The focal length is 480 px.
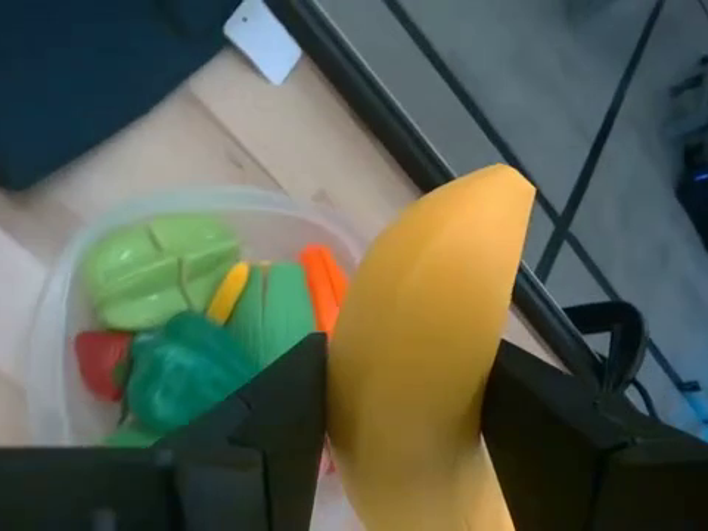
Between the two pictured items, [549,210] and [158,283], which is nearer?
[158,283]

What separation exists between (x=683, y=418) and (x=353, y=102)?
2.59 m

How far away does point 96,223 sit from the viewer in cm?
20.5

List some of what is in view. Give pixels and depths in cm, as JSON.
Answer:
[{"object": "tupperware", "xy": [49, 332], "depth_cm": 18.8}, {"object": "yellow toy banana", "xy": [428, 325], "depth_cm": 8.1}]

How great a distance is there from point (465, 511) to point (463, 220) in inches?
2.25

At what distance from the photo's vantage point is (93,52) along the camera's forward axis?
0.25 metres

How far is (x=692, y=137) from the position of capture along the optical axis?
120.79 inches

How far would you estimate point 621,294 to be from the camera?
218.9 centimetres

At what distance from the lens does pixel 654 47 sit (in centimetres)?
319.6

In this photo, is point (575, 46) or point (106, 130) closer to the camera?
point (106, 130)

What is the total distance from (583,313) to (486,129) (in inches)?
62.26

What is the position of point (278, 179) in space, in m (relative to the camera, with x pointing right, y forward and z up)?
(-0.049, 0.310, 0.056)

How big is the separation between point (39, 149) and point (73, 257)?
0.194 feet

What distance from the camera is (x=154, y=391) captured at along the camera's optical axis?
18.0 cm

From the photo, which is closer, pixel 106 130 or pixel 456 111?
pixel 106 130

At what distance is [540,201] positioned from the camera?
2005 millimetres

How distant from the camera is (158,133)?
0.27 m

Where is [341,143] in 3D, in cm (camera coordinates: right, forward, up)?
(-0.9, 34.8, 8.8)
